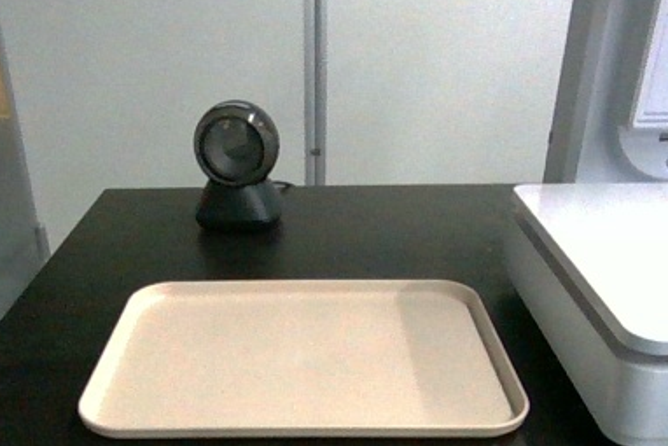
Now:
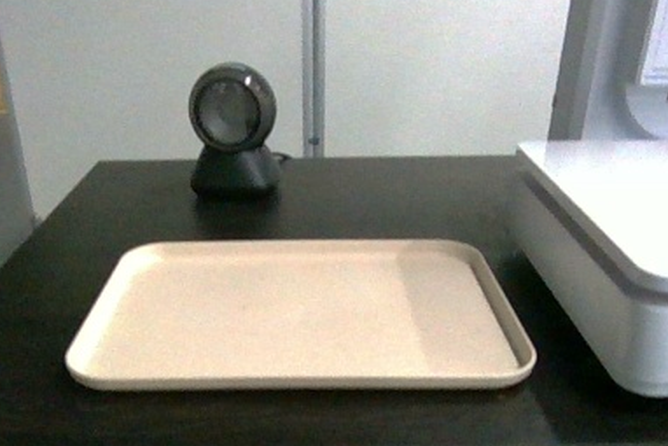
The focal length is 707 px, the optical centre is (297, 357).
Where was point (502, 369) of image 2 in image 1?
[496, 419]
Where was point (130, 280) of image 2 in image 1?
[138, 322]
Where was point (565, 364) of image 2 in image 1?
[556, 413]
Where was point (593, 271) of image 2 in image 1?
[583, 325]
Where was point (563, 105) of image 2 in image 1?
[559, 143]
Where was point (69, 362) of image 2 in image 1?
[81, 409]
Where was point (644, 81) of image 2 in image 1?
[636, 124]
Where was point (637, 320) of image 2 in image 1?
[623, 378]
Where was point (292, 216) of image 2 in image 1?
[295, 249]
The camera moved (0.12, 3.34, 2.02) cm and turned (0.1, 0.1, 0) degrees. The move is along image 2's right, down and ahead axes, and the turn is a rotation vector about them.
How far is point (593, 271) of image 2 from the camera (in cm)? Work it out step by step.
In image 1: (583, 325)
Lens distortion: small
With the camera's turn undone = (583, 325) rotated by (-0.1, -0.1, 0) degrees = (582, 326)
Shift in y = 326 - 271 = 55 px
Pixels from centre = 326 - 357 = -31 px
Depth = (focal length * move down - pixels from centre * move ahead) / shift = (707 * 3.34 - (-31) * 2.02) / 55 = (2361.38 - (-62.62)) / 55 = 2424 / 55 = 44.1 cm
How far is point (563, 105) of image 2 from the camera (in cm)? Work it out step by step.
In image 1: (559, 143)
Lens distortion: small
With the camera's turn undone = (559, 143) rotated by (-0.1, -0.1, 0) degrees = (557, 144)
Shift in y = 144 - 105 = 39 px
Pixels from centre = 144 - 357 = -213 px
Depth = (focal length * move down - pixels from centre * move ahead) / shift = (707 * 3.34 - (-213) * 2.02) / 39 = (2361.38 - (-430.26)) / 39 = 2791.64 / 39 = 71.6 cm
